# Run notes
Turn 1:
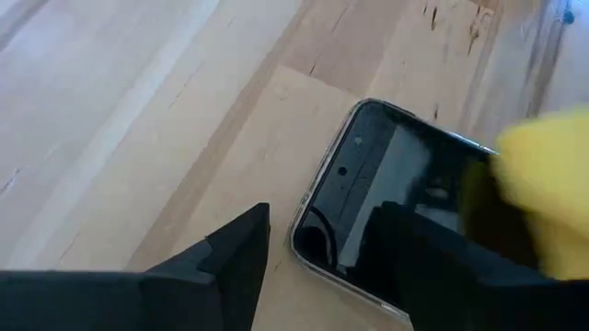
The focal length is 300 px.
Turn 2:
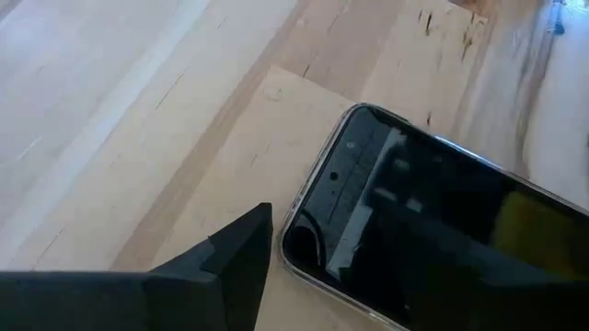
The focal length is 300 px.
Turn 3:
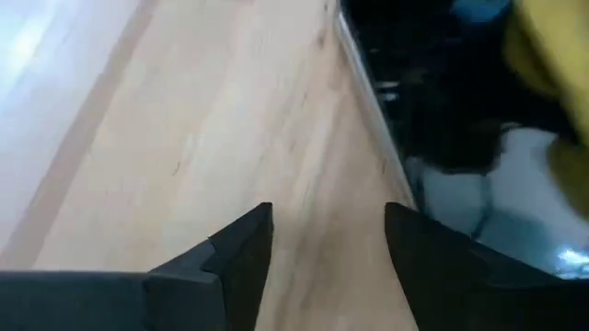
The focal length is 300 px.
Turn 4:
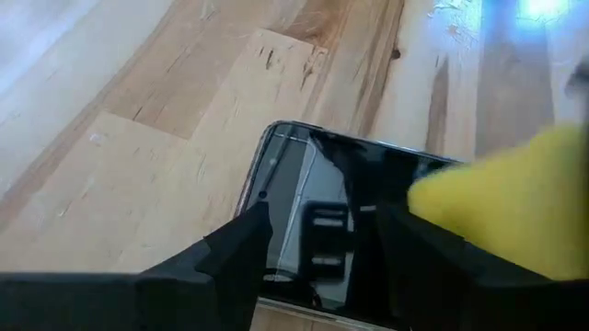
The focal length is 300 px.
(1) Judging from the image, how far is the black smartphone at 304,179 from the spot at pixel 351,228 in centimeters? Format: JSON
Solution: {"answer_cm": 2.5}
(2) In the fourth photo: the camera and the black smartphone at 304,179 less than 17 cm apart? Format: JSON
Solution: {"answer": true}
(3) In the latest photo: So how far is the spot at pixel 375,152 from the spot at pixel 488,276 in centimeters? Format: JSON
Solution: {"answer_cm": 6.9}
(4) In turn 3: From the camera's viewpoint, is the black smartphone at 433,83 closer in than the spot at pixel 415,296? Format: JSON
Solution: {"answer": false}
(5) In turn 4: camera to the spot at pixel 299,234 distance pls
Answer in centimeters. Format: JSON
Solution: {"answer_cm": 10.6}
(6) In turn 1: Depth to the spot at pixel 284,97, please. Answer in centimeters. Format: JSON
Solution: {"answer_cm": 12.8}
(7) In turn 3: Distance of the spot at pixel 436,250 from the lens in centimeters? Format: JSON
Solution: {"answer_cm": 7.4}
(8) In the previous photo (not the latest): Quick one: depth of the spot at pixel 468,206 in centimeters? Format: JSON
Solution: {"answer_cm": 11.1}
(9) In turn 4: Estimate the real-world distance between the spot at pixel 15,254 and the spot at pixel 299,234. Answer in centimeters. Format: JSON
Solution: {"answer_cm": 9.2}
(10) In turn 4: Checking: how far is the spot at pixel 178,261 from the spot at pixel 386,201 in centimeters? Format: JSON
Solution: {"answer_cm": 7.7}
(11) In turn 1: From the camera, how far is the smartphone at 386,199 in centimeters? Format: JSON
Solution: {"answer_cm": 10.7}
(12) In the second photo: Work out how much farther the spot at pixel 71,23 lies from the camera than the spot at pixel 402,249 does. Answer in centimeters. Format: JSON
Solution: {"answer_cm": 4.3}
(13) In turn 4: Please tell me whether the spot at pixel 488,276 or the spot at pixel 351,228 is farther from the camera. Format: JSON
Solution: {"answer": "spot at pixel 351,228"}
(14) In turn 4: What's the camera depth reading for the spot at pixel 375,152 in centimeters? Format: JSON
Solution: {"answer_cm": 12.1}
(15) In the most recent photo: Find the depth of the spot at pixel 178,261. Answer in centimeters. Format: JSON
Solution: {"answer_cm": 6.5}
